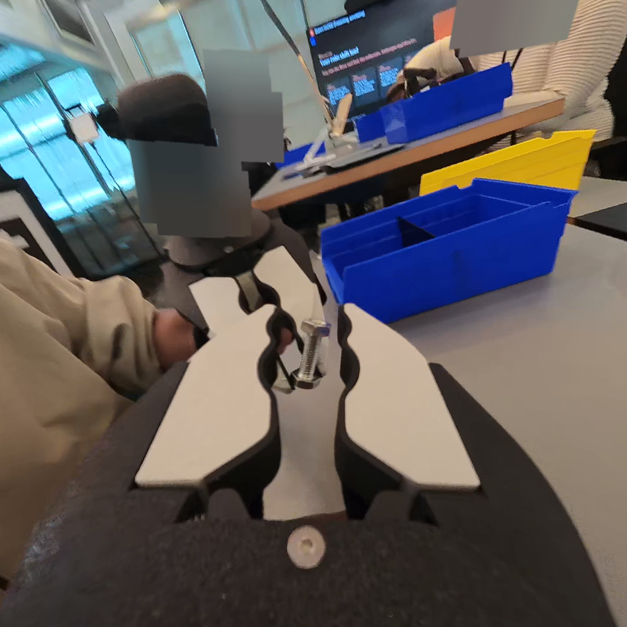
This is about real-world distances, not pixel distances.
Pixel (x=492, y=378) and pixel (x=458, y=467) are 276 millimeters apart.
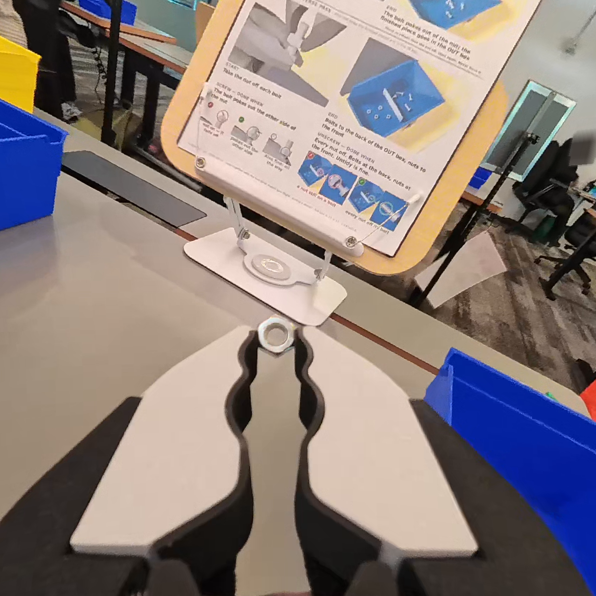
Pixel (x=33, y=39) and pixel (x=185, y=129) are 1300 millimeters apart.
